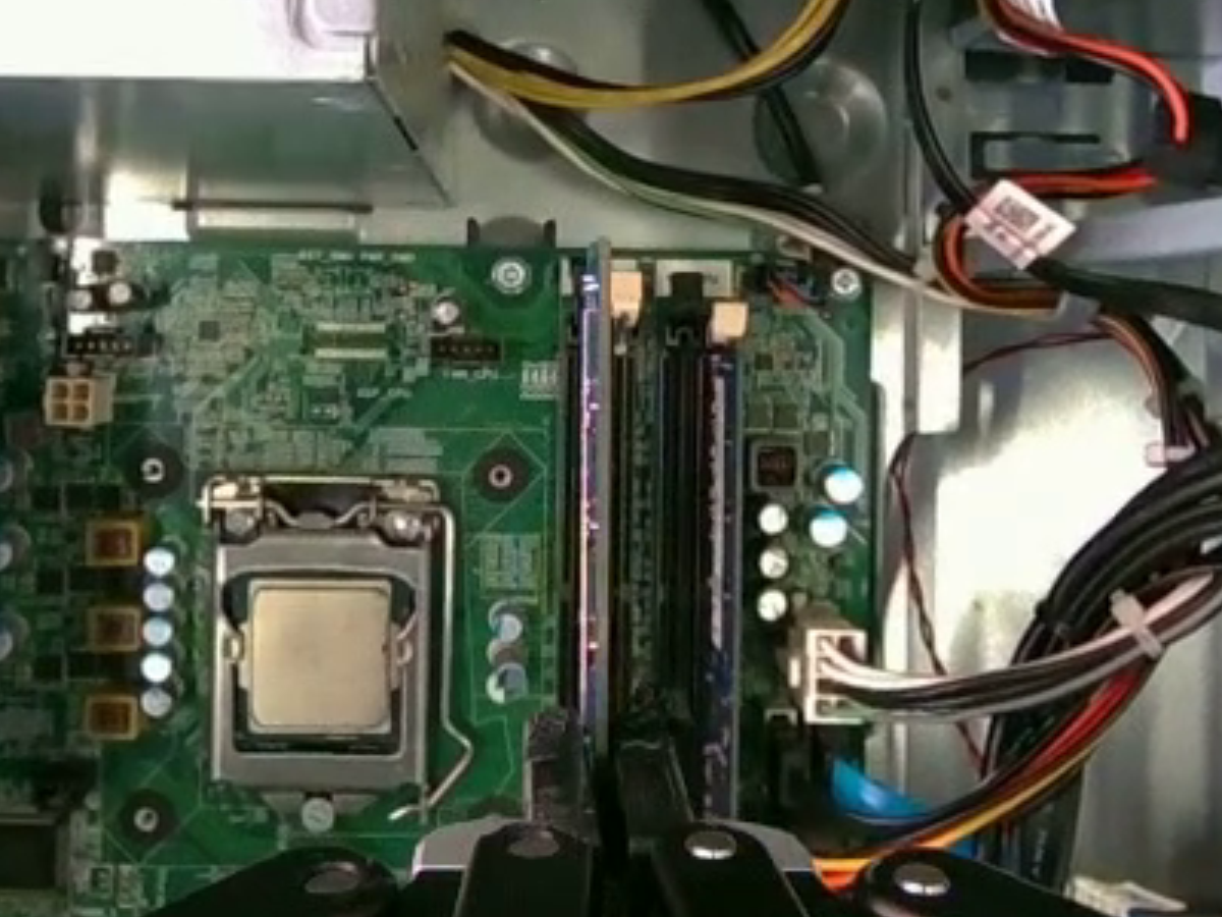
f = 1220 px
If x were measured rightward from the left edge, which of the green motherboard at 172,545 and the image centre would have the higher x, the centre or the object? Return JSON.
=> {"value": "the centre"}
Scanning sideways across the image, starting from which edge, left or right, would the green motherboard at 172,545 turn up sooner? Return JSON.
=> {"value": "left"}
Would the CPU socket get closer to the centre if the camera's view shifted left? Return JSON.
=> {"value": "yes"}
